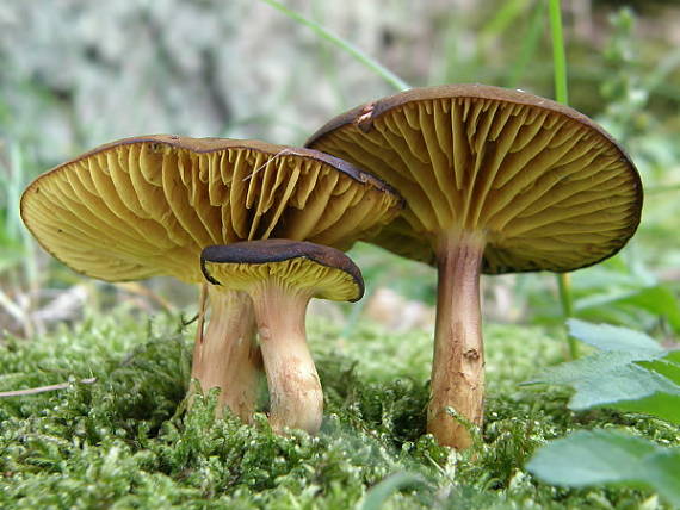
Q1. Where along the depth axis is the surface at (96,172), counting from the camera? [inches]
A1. I'd estimate 5.6 inches.

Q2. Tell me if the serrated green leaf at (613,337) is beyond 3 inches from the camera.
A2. yes

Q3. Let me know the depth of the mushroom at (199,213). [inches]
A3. It's 5.9 inches away.

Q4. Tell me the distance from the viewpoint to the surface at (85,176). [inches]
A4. 5.7 inches.

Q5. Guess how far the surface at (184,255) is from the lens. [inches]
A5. Its depth is about 6.5 inches.

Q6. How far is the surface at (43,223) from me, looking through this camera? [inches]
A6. About 6.5 inches.

